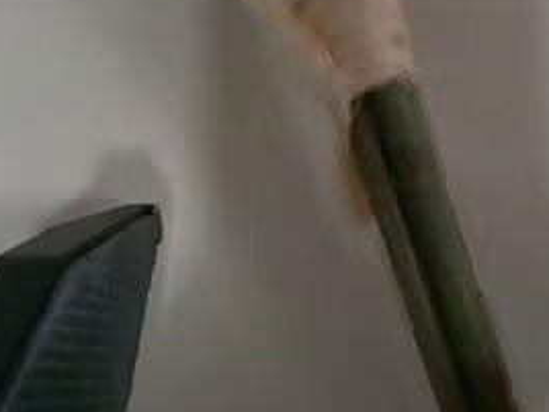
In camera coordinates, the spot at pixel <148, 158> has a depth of 12 cm.
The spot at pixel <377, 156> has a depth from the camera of 9 cm.
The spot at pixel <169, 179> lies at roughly 12 cm from the camera.
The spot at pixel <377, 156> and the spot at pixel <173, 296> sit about 4 cm from each other.
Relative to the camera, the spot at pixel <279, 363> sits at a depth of 11 cm.
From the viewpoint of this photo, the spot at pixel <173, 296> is 11 cm away.
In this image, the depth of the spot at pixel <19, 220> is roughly 12 cm.
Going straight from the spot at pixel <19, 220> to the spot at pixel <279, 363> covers 4 cm.
